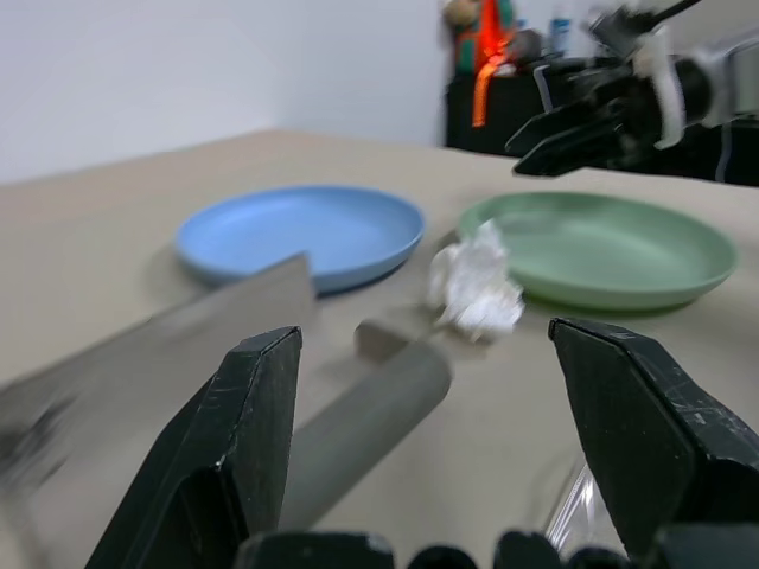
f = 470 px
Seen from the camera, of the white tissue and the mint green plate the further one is the mint green plate.
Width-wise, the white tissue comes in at 4.6 centimetres.
